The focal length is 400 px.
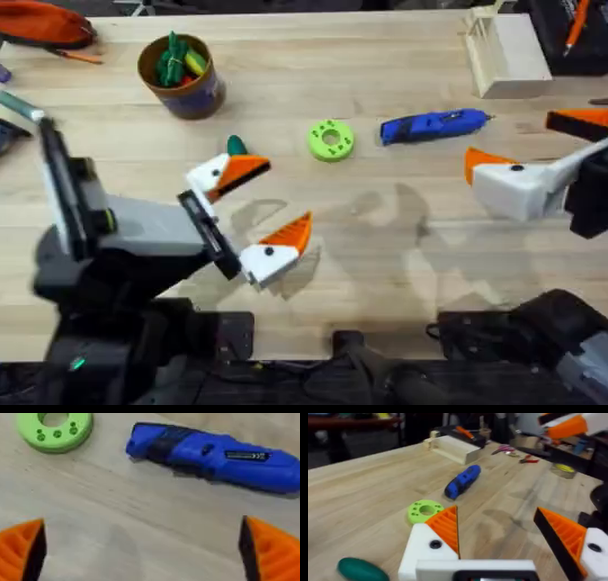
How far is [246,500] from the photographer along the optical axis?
461 millimetres

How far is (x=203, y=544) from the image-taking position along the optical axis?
0.440 m

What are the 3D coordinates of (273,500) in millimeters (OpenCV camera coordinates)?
(142, 4, 462)

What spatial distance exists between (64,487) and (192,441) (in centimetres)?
15.7

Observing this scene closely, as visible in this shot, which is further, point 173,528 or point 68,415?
point 68,415

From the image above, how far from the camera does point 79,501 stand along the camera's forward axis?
45.2cm

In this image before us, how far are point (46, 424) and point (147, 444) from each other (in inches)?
5.28

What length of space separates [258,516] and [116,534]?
16.3cm

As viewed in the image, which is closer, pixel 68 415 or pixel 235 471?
pixel 235 471

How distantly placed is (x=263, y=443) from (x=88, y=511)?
226mm

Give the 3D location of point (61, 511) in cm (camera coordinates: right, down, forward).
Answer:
(-10.2, 1.7, 44.8)

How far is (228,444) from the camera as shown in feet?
1.438

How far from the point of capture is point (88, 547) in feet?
1.428

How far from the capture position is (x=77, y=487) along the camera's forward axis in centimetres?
45.8

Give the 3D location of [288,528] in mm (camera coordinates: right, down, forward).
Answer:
(155, 36, 451)

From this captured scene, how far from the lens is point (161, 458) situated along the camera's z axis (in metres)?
0.449

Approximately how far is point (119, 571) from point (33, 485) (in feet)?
0.472

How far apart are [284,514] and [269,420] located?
0.405 ft

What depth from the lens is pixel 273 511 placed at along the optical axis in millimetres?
457

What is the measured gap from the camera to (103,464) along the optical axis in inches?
18.48
